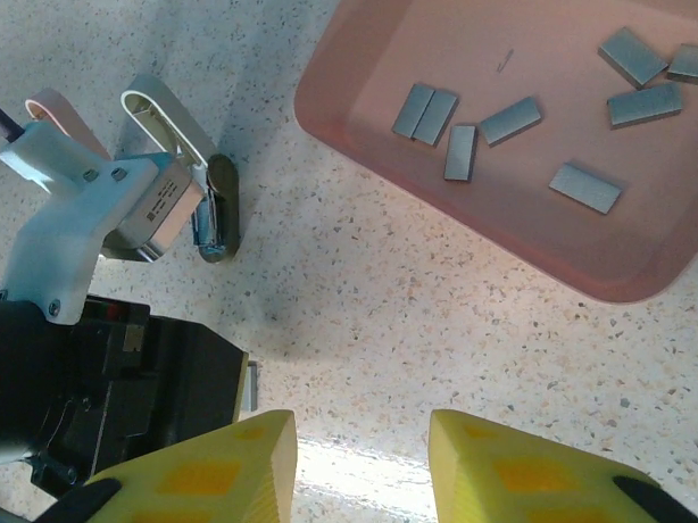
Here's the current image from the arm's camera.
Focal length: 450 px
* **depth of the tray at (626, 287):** 0.184 metres
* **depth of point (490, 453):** 0.069 metres
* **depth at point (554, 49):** 0.207 metres
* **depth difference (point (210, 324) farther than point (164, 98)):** 0.048 metres
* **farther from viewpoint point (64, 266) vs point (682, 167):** point (682, 167)
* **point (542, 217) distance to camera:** 0.203 metres
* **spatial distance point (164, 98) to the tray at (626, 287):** 0.242 metres
